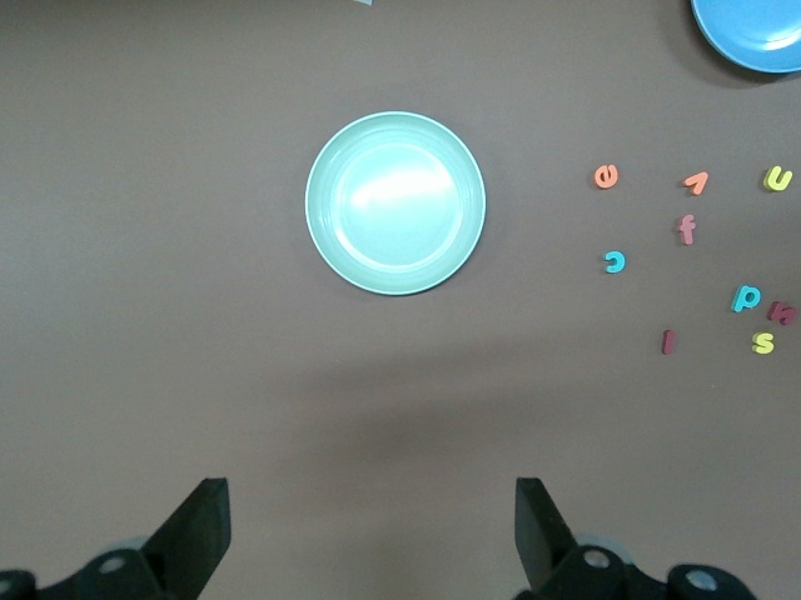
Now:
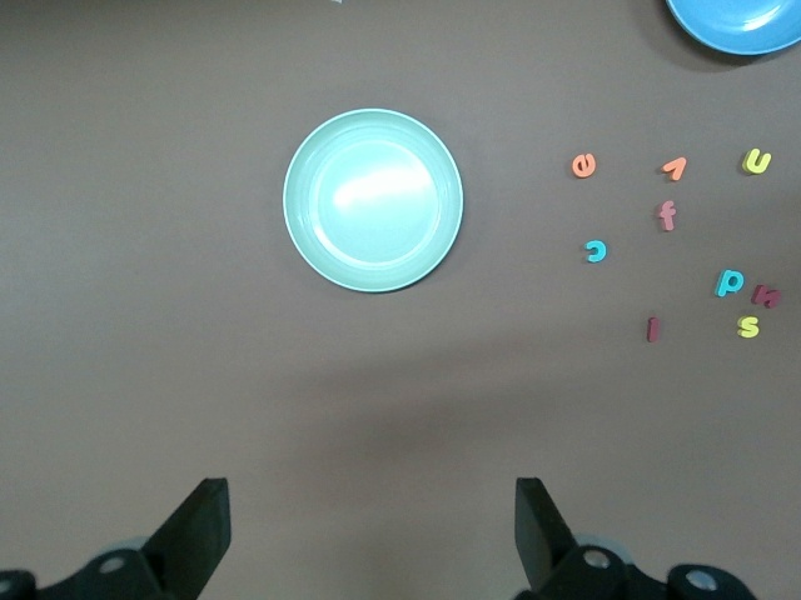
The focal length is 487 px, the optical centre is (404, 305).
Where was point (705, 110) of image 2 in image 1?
[728, 126]
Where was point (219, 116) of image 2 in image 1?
[244, 113]
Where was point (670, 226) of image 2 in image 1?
[689, 240]
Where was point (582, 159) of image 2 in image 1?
[605, 170]
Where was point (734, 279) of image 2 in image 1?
[750, 295]
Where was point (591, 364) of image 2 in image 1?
[605, 374]
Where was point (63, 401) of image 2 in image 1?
[74, 393]
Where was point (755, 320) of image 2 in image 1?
[770, 337]
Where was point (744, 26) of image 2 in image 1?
[770, 44]
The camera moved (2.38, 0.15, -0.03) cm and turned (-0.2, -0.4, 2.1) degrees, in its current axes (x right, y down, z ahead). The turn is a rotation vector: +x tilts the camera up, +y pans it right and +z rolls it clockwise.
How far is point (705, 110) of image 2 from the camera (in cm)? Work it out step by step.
Match in image 1: (728, 126)
Lens distortion: small
Corrected for the turn = (728, 126) rotated by (0.2, 0.4, -2.1) degrees = (727, 111)
Shift in x = 727 - 705 = 22 px
Pixels from centre = 727 - 404 = 323 px
Depth = (focal length * move right - pixels from centre * move ahead) / shift = (487 * 2.38 - 323 * (-0.03)) / 22 = (1159.06 - (-9.69)) / 22 = 1168.75 / 22 = 53.1 cm
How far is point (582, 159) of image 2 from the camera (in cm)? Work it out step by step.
Match in image 1: (605, 170)
Lens distortion: small
Corrected for the turn = (605, 170) rotated by (0.2, 0.4, -2.1) degrees = (604, 160)
Shift in x = 604 - 582 = 22 px
Pixels from centre = 604 - 404 = 200 px
Depth = (focal length * move right - pixels from centre * move ahead) / shift = (487 * 2.38 - 200 * (-0.03)) / 22 = (1159.06 - (-6)) / 22 = 1165.06 / 22 = 53.0 cm
